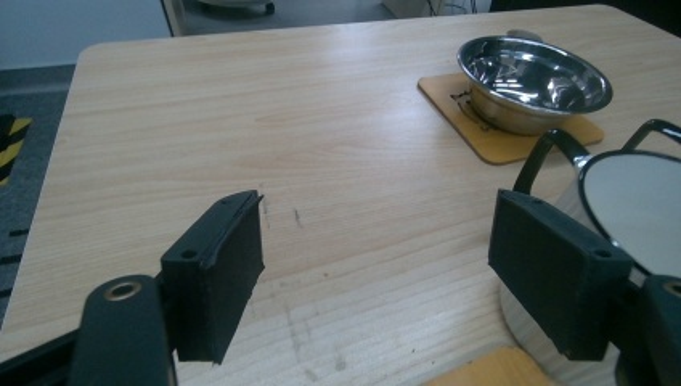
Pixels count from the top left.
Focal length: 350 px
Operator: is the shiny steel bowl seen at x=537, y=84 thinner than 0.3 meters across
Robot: yes
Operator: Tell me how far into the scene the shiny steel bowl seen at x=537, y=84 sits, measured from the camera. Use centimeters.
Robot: About 35.1 centimeters from the camera.
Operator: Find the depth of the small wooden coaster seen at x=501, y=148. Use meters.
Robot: Depth: 0.310 meters.
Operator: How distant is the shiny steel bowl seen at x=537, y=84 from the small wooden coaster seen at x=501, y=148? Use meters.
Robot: Around 0.099 meters, point to point.
